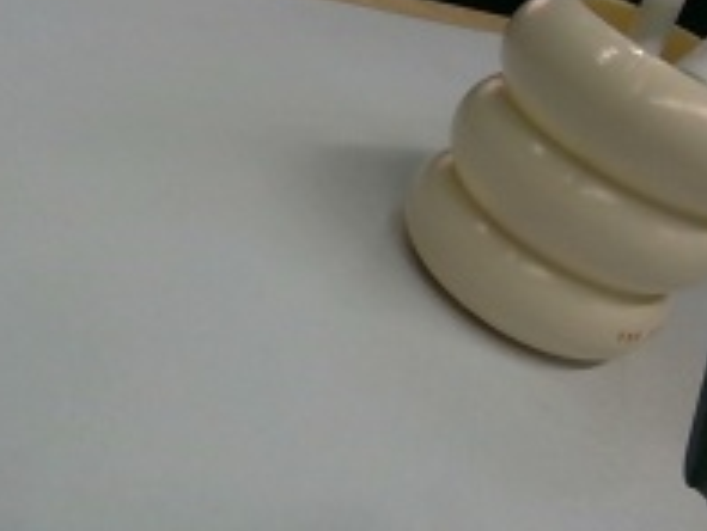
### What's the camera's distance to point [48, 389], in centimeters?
about 17.3 cm

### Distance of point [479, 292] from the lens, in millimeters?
about 272 mm

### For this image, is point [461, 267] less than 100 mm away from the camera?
no

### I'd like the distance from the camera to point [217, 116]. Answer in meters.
about 0.314 m

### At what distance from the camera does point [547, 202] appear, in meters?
about 0.254 m

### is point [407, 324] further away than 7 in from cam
yes

